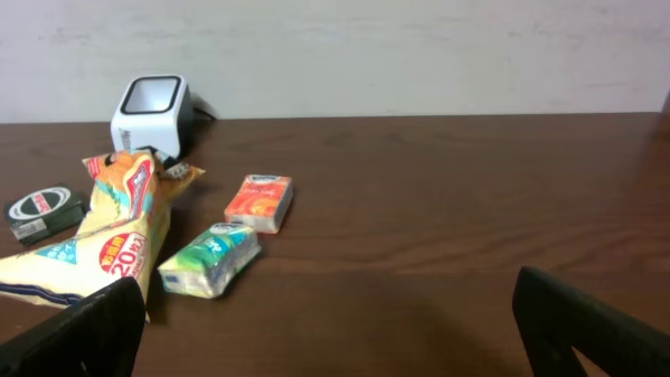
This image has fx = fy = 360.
Measured directly from the gripper's fingertips, is the snack bag at pixel (52, 275) more than 41 cm away? Return a boolean. false
In the wrist camera image, does the snack bag at pixel (52, 275) need to be moved right or left to be at the teal packet? right
Is 6.3 cm forward too far, in the sense that the gripper's fingertips would go past the teal packet? Return a boolean. false
